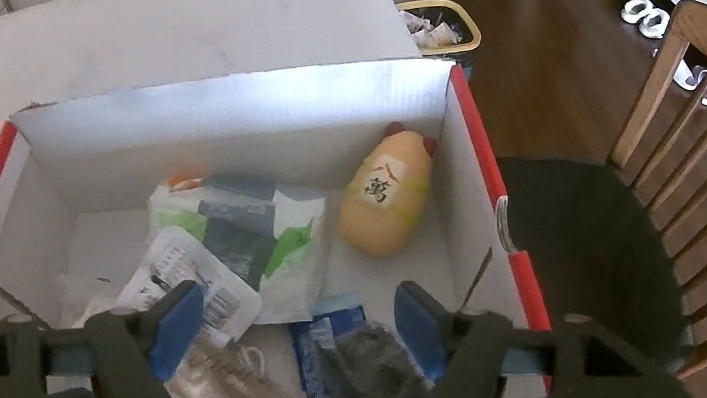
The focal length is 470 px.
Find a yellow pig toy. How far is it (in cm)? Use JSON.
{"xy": [384, 201], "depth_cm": 26.3}
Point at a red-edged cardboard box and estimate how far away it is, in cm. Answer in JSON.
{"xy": [476, 153], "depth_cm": 22.3}
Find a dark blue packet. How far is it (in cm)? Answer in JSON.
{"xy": [313, 362], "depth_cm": 25.1}
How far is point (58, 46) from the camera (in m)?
0.50
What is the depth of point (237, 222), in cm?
26.7
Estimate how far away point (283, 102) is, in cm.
27.2
